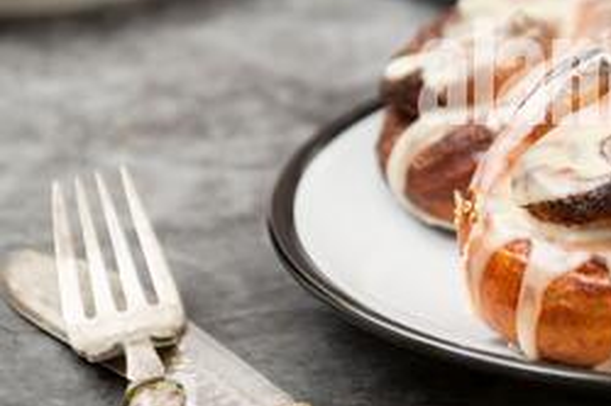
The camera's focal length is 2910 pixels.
1. Give me the width of the fork tine at [67, 262], please. Give it in centimetres. Answer in JSON.
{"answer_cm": 0.4}
2. Judging from the image, how far is the vintage fork at [128, 316] from the fork tine at [67, 262]? Give it in centimetres. Answer in JSON.
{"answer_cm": 3.0}
3. i need the depth for the fork tine at [67, 262]
Give it in centimetres. Answer in JSON.
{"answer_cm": 69.8}
